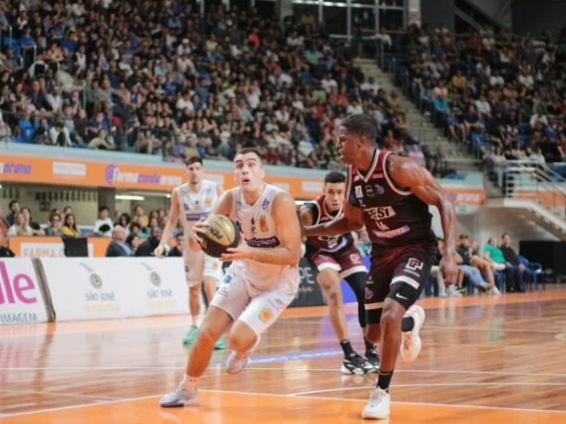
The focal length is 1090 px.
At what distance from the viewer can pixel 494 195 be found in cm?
3378

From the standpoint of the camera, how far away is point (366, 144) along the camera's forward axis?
26.1 feet

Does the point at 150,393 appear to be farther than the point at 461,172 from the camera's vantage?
No

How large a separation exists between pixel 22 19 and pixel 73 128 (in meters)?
4.16

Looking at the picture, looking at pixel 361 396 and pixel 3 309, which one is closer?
pixel 361 396

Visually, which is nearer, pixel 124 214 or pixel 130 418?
pixel 130 418

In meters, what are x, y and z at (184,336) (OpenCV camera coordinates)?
(-1.32, 1.68, 14.59)

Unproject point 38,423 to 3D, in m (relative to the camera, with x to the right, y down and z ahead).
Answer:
(-1.62, 1.40, 7.18)

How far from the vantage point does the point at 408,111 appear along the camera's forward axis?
3665cm

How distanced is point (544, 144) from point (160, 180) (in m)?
16.1

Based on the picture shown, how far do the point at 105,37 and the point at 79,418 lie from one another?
21.5m

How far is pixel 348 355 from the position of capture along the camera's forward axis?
33.9 feet

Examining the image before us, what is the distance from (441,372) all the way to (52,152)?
14407mm

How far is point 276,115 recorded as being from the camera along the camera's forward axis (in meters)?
30.2

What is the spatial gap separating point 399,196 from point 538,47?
3613cm

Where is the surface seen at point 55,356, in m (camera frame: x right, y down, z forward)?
(-2.51, 1.59, 11.96)

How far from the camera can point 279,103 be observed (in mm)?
31187

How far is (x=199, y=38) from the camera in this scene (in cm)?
3191

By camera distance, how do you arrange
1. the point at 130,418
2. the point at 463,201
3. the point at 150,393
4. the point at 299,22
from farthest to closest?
the point at 299,22 → the point at 463,201 → the point at 150,393 → the point at 130,418

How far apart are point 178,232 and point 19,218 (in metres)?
3.47

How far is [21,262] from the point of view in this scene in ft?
56.3

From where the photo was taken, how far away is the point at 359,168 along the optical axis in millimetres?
8042

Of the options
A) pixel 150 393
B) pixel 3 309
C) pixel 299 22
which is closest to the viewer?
pixel 150 393
